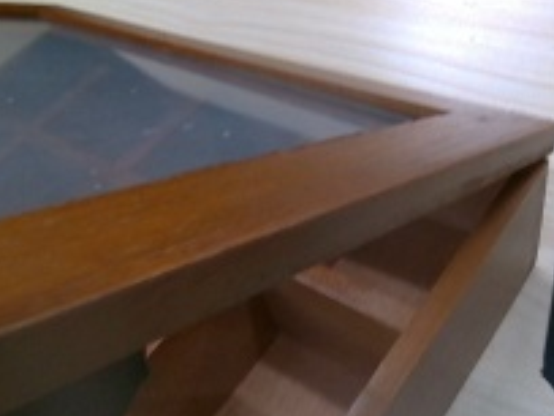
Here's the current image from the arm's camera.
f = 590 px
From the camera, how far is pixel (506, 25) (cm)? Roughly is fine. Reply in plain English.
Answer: Seen from the camera, pixel (506, 25) lies at a depth of 30 cm.
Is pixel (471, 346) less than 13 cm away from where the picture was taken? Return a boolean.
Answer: false
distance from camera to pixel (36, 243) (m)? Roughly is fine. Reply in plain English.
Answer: Looking through the camera, pixel (36, 243) is about 0.07 m away.
